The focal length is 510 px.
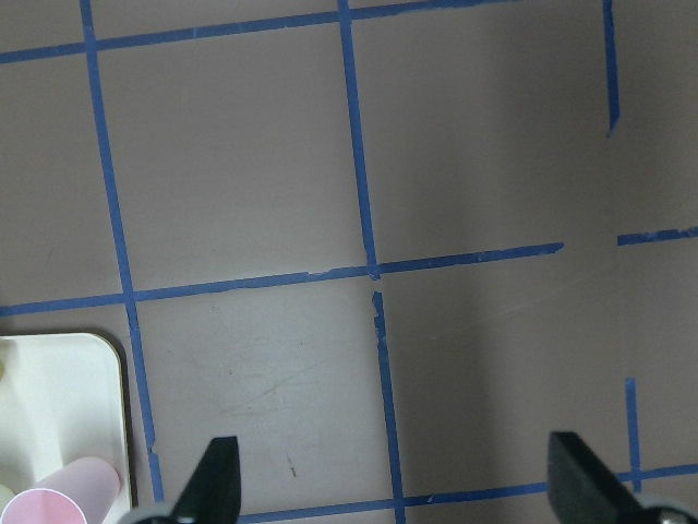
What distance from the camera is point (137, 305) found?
1.616ft

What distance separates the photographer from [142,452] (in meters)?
0.505

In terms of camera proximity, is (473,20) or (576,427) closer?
(473,20)

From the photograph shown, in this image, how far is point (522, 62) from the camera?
0.473 meters

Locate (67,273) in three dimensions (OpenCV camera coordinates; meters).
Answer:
(-0.276, 0.009, 0.490)

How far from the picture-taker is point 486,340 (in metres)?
0.496

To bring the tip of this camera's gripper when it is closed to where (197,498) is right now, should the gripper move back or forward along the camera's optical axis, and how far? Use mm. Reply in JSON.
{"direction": "back", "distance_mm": 47}

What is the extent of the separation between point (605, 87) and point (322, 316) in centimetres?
34.5

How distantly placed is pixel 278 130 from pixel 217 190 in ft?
0.267

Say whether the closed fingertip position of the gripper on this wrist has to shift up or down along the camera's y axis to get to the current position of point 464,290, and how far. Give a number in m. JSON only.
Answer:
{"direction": "up", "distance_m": 0.031}

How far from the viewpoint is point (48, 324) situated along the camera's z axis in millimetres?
494

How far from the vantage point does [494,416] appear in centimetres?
50.3

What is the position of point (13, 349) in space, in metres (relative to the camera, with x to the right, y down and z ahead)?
(-0.331, 0.084, 0.493)

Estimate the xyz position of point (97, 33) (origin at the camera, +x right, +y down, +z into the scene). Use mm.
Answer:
(-237, -215, 470)

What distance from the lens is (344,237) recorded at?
1.597 feet

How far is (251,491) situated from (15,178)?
1.253 ft

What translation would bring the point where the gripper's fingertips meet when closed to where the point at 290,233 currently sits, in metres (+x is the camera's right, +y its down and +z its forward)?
(-0.071, -0.087, 0.326)

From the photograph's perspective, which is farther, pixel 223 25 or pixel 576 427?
pixel 576 427

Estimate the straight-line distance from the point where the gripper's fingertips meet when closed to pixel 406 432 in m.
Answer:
0.363

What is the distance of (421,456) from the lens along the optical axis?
1.661 ft

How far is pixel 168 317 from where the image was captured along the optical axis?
1.619 feet

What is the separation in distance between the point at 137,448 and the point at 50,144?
1.007 ft

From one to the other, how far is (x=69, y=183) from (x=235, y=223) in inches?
6.38

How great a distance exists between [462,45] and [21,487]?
61.2 centimetres
